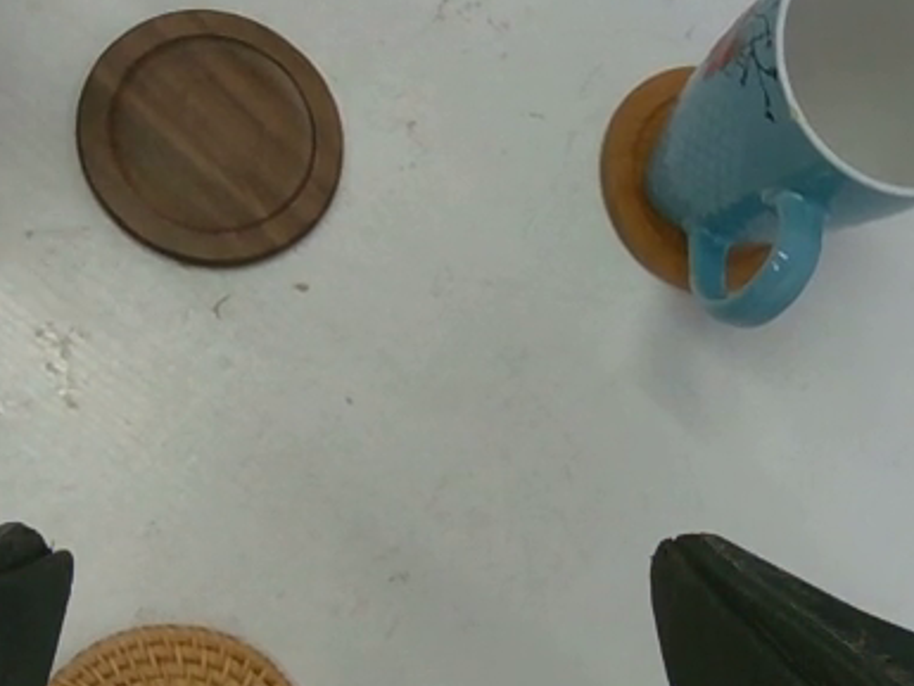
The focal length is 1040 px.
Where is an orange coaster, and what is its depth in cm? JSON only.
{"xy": [651, 236], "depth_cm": 39.3}
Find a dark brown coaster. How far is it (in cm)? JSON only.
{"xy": [210, 117], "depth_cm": 35.1}
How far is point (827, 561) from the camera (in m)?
0.404
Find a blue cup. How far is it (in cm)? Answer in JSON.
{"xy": [839, 105], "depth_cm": 35.6}
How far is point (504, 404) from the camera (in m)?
0.374
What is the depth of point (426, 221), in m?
0.374
